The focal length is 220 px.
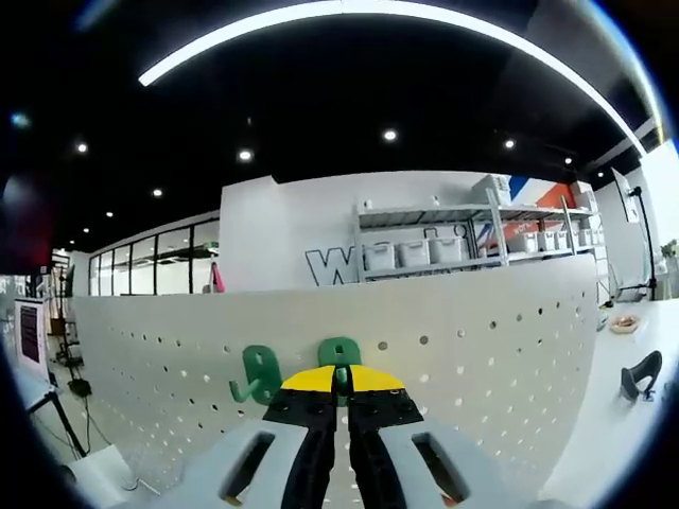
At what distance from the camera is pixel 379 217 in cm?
216.9

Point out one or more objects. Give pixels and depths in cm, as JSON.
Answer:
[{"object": "green hook", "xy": [340, 353], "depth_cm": 12.6}, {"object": "pegboard", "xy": [477, 339], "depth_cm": 12.2}]

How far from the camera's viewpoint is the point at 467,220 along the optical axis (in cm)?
247.3

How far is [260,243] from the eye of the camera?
2478mm

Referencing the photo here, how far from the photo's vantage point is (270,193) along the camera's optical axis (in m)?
2.572

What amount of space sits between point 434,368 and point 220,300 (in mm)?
148

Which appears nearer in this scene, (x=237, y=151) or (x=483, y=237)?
(x=237, y=151)

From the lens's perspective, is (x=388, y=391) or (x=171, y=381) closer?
(x=388, y=391)

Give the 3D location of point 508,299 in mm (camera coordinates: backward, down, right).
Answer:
(-124, 26, 115)

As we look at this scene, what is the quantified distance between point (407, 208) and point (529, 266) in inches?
80.83

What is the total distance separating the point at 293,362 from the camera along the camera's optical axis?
12.7cm

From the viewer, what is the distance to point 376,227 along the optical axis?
2511mm

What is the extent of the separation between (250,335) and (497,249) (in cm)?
269.3

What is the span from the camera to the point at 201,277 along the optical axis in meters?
3.061

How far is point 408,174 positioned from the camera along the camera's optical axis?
2677mm

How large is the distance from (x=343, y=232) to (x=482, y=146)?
2.365 m

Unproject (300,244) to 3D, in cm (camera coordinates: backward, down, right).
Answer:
(-256.7, -20.5, -49.1)

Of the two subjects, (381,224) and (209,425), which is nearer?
(209,425)
